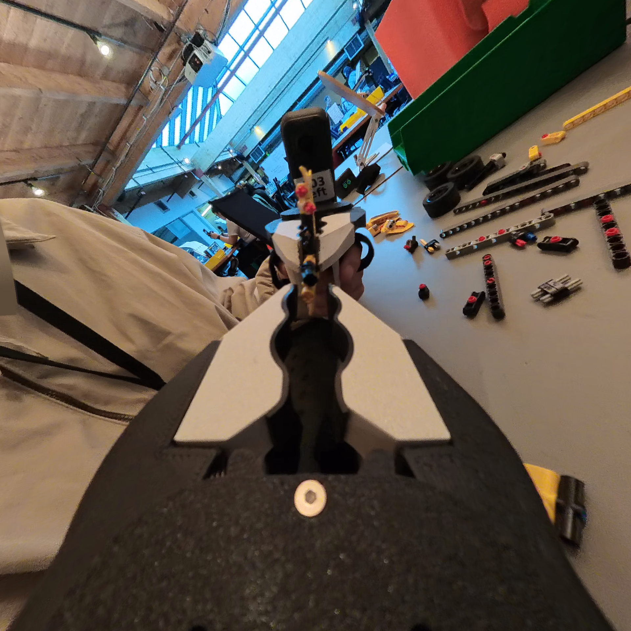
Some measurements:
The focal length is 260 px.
The point at [544, 494] is at a depth of 113mm.
The point at [21, 501] is at a depth of 175mm.
The point at [384, 12] is at a depth of 4896mm.
The point at [297, 254] is at a depth of 169mm.
The point at [622, 470] is at a depth of 108mm.
The point at [157, 11] is at a depth of 3211mm.
The depth of the point at [174, 5] is 3552mm.
As the crow flies, the point at [297, 254] to the point at [174, 5] is 5656mm.
